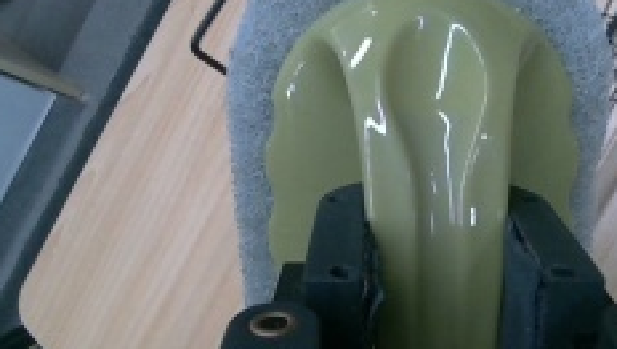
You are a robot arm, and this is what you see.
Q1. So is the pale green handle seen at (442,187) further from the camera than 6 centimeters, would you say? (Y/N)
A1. Y

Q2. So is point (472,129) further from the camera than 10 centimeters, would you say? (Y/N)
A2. N

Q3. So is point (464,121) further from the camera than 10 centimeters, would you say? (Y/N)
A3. N

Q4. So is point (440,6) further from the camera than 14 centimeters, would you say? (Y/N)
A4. N

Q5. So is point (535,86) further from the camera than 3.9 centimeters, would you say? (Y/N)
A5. Y

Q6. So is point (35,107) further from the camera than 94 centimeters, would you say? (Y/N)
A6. Y

